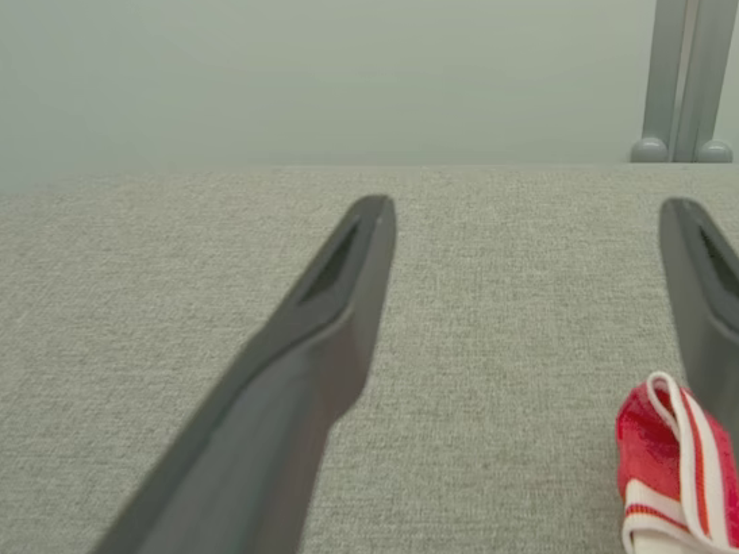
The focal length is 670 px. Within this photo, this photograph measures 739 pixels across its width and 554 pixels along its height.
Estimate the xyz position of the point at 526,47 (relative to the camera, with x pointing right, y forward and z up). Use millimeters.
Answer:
(154, 623, 229)

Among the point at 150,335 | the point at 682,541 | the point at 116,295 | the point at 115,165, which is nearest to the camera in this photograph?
the point at 682,541

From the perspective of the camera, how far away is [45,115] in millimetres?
766

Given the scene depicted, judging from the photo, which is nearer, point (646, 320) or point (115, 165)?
point (646, 320)

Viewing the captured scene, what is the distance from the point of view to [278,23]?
0.655 m

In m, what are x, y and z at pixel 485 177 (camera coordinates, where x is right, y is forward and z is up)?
(0.068, 0.380, 0.058)

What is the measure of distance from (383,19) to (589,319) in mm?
466

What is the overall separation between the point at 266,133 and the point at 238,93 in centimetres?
5.0

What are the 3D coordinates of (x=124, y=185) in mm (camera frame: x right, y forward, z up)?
(-143, 425, 56)

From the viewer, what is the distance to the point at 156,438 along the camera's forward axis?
25.3cm

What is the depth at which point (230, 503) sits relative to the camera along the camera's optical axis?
0.068 meters

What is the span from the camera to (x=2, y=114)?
77.3 centimetres

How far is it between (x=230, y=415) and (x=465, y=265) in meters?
0.239

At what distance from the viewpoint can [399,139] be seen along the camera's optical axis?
2.335 feet

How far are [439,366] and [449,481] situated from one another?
0.048m

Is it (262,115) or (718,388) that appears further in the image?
(262,115)

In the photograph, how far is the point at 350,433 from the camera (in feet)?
0.782

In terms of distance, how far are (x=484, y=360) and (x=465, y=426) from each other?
0.102 ft

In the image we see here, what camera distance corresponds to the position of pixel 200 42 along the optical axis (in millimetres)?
683

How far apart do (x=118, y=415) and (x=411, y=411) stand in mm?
105

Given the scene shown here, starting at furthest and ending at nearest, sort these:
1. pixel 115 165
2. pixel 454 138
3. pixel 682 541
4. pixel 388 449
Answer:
pixel 115 165
pixel 454 138
pixel 388 449
pixel 682 541

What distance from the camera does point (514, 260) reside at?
301 millimetres

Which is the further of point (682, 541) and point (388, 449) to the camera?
point (388, 449)
